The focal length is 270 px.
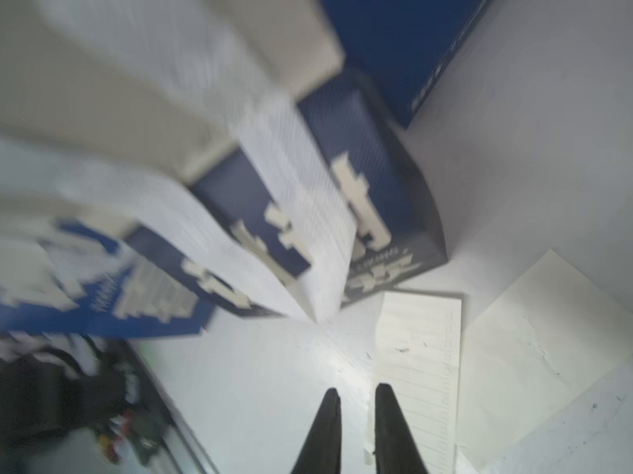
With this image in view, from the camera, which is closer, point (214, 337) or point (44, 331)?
point (44, 331)

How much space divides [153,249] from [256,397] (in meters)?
0.201

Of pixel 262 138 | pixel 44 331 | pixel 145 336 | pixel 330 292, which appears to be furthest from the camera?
pixel 145 336

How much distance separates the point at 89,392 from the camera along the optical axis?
345 millimetres

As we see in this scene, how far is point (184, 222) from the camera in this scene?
0.393ft

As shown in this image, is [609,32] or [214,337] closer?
[609,32]

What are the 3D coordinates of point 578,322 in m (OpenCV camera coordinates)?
(0.170, 0.052, 0.158)

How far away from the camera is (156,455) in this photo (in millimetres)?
344

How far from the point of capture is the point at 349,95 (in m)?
0.091

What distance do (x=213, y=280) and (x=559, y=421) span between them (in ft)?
0.754

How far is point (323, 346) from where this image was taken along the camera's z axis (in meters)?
0.249

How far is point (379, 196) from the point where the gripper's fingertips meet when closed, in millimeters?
73

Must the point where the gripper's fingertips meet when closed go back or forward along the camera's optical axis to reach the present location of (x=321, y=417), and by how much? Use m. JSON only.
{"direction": "back", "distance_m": 0.018}

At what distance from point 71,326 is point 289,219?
0.785ft

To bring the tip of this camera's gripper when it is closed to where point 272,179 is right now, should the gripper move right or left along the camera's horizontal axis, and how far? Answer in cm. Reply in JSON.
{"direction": "left", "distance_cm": 2.9}

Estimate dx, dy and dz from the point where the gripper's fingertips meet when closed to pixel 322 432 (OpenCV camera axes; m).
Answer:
(-0.011, -0.006, -0.024)

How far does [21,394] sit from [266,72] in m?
0.400

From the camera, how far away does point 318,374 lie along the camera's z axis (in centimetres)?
24.7

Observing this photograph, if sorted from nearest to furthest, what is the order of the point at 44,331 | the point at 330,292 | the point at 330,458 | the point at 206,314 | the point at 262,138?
the point at 330,458 < the point at 262,138 < the point at 330,292 < the point at 44,331 < the point at 206,314

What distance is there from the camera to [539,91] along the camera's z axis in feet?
0.636

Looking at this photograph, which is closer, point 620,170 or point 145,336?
point 620,170

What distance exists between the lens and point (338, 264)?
0.124 metres

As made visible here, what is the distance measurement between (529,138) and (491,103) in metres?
0.041

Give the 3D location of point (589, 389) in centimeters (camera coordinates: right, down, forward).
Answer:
(17.0, 8.8, 14.9)

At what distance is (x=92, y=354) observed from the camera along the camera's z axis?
39.8 centimetres

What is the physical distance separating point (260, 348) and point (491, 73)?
325mm

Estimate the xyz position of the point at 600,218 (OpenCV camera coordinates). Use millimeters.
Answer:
(188, -12, 162)
